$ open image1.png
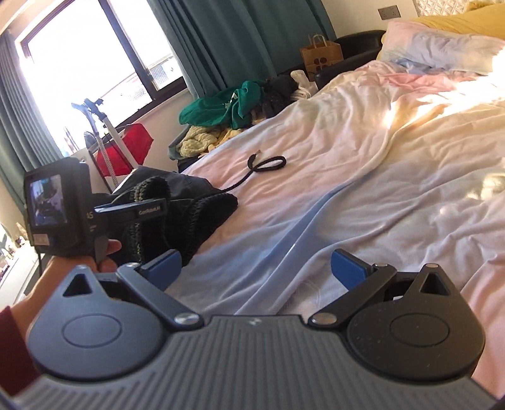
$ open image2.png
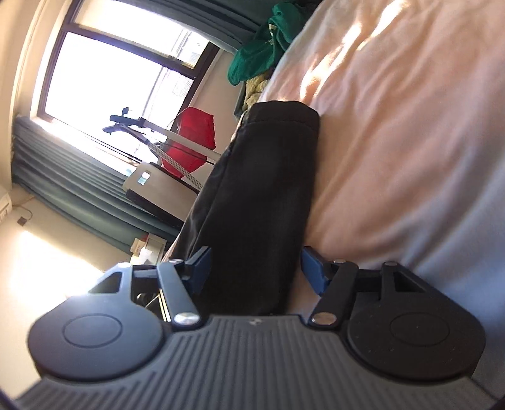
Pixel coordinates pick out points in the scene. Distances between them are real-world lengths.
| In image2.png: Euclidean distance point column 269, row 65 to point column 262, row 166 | 110.4 centimeters |
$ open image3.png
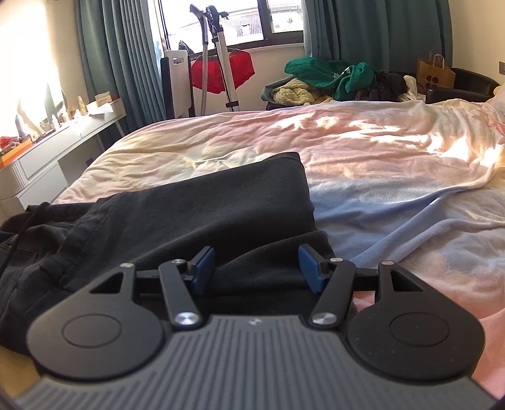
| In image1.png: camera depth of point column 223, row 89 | 154.8 centimeters |
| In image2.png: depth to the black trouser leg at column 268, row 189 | 16.3 centimeters |
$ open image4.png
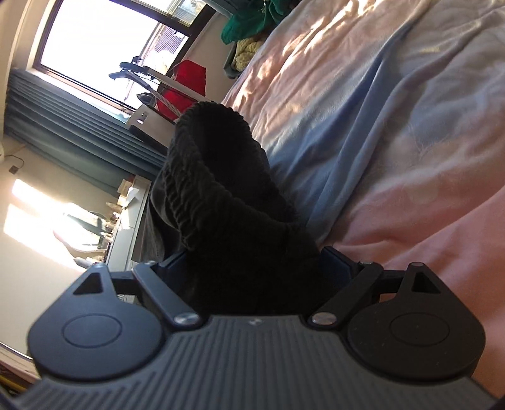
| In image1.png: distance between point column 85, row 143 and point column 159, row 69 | 88.7 centimeters |
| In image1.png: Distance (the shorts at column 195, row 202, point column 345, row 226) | 25.7 centimeters |
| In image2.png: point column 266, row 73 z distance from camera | 112.2 centimeters |
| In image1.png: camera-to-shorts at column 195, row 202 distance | 40.8 centimeters |
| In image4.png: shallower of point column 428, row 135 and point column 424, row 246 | point column 424, row 246 |
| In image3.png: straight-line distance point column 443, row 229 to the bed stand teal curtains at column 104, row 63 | 225.9 centimeters |
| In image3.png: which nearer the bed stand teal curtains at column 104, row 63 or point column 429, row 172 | point column 429, row 172 |
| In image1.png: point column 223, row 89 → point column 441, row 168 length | 154.7 centimeters |
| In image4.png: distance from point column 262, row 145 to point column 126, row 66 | 94.7 centimeters |
